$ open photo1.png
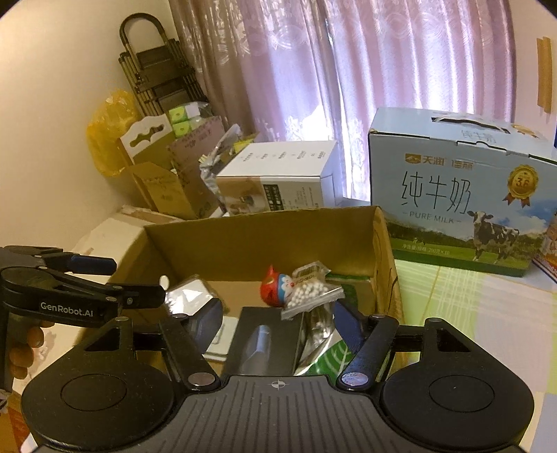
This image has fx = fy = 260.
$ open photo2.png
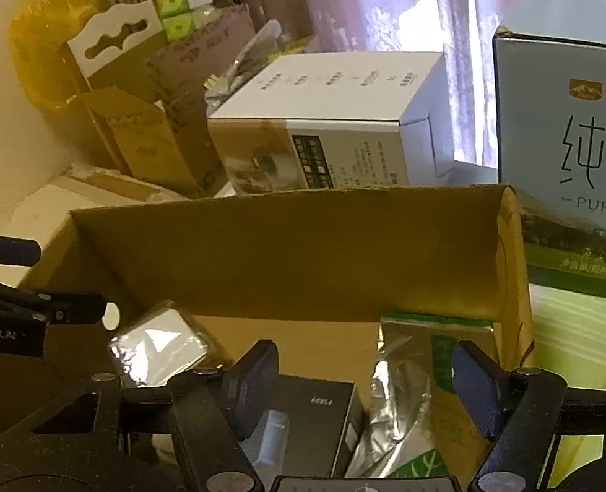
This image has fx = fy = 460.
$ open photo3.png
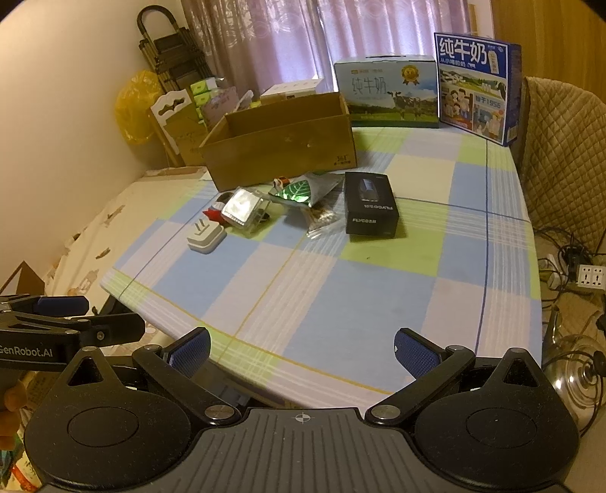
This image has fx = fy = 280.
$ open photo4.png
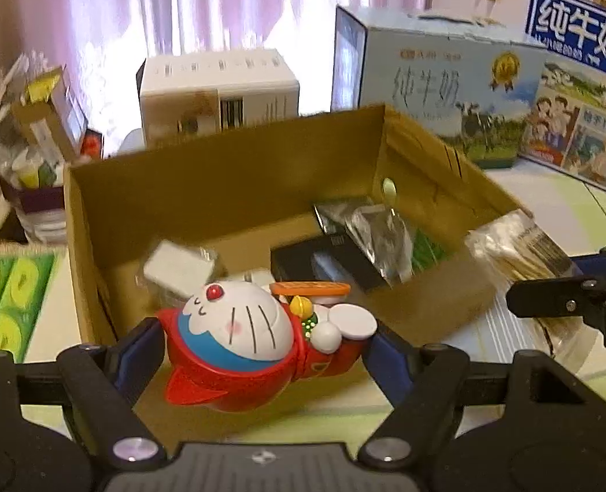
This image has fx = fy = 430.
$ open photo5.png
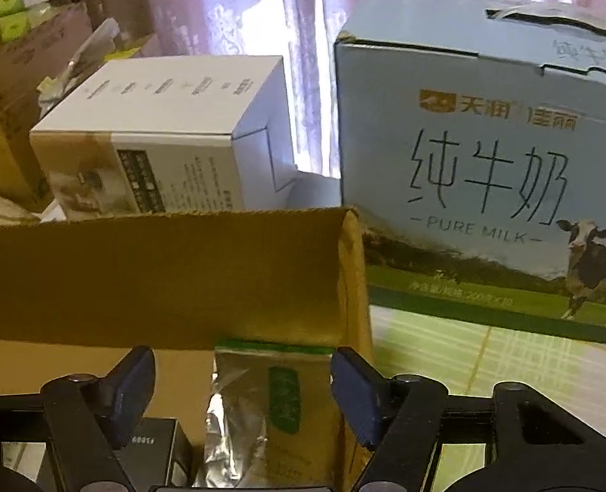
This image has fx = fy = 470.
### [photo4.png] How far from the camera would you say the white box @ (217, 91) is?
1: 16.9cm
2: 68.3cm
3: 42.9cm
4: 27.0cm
3

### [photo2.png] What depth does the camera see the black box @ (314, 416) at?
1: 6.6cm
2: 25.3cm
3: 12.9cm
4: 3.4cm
2

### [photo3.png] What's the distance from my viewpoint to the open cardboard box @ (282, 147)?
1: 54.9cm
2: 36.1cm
1

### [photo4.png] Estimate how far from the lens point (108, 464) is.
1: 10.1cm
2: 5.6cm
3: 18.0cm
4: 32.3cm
2

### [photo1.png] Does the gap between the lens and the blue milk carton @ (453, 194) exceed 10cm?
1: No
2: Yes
2

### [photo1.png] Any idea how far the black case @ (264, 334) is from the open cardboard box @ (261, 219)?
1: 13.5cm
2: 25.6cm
1

